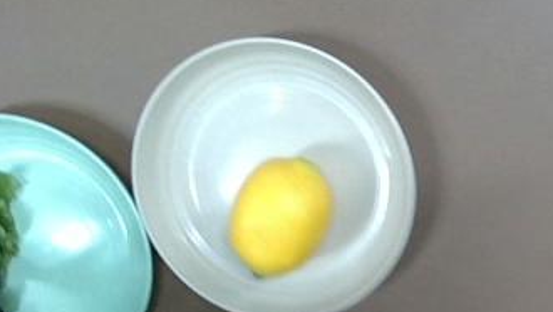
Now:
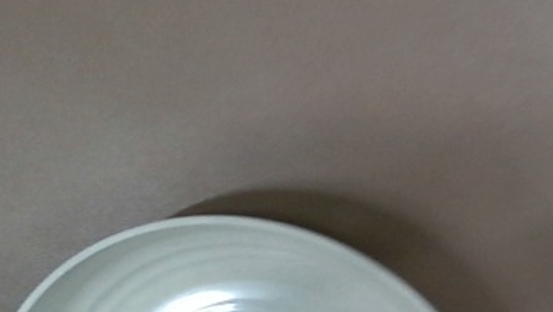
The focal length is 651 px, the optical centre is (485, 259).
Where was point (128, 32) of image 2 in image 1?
out of view
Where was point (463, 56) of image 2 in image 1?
out of view
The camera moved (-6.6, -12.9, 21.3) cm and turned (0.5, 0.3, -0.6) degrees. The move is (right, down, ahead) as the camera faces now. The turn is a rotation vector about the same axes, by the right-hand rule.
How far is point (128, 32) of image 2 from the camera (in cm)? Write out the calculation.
In image 1: out of view, so can't triangulate
Depth by eye ≈ 22.4 cm
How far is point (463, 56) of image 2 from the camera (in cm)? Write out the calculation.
In image 1: out of view, so can't triangulate
Depth by eye ≈ 22.2 cm
